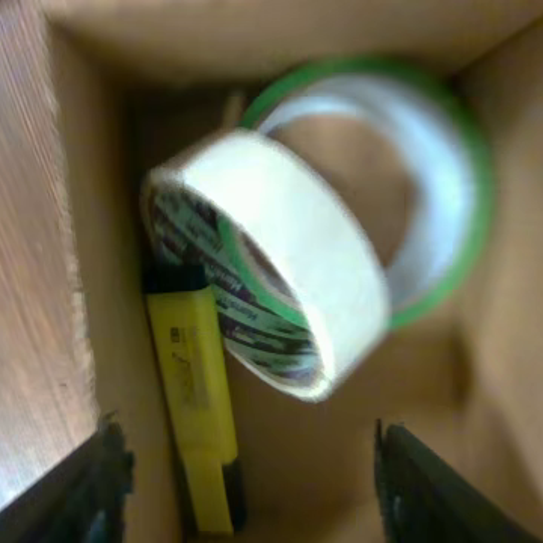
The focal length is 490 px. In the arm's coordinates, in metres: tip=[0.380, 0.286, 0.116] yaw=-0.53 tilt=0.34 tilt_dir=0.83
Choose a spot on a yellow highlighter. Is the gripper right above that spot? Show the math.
Yellow highlighter: pixel (180, 302)
Spot straight below the gripper: (237, 338)
Error right in the image: about -0.021 m
Error up in the image: about 0.016 m
Image right, in the arm's axes = (cos(yaw), sin(yaw)) = (cos(-0.53), sin(-0.53)) = (0.863, -0.506)
Image up, in the arm's axes = (-sin(yaw), cos(yaw)) = (0.506, 0.863)
Move = error right * image right + error up * image up = -0.021 * (0.863, -0.506) + 0.016 * (0.506, 0.863) = (-0.010, 0.024) m
Goal = tip + move = (0.380, 0.286) + (-0.010, 0.024) = (0.370, 0.310) m
Length of the move = sqrt((-0.010)^2 + 0.024^2) = 0.026 m
Lined up (within 0.02 m)? 0.026 >= 0.02, so no
